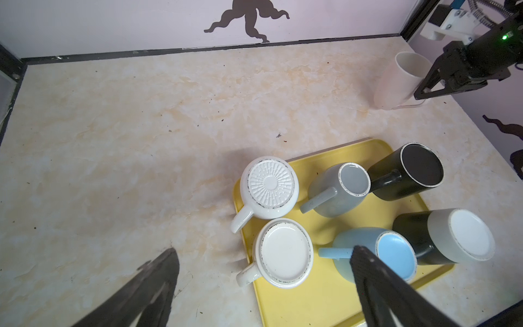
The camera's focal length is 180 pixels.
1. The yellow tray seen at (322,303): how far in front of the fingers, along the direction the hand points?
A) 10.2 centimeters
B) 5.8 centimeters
A)
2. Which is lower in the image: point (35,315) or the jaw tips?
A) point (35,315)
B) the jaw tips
A)
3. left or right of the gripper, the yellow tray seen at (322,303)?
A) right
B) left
A)
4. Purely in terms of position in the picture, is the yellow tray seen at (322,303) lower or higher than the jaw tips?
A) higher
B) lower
B)
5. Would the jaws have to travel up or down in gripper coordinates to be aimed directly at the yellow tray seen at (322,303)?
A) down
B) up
A)
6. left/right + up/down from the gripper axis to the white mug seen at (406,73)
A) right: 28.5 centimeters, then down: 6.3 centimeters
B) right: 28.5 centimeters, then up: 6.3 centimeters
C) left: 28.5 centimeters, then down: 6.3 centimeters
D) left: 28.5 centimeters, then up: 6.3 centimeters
B)
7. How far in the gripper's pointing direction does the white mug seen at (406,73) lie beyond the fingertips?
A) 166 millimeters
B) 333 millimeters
B)
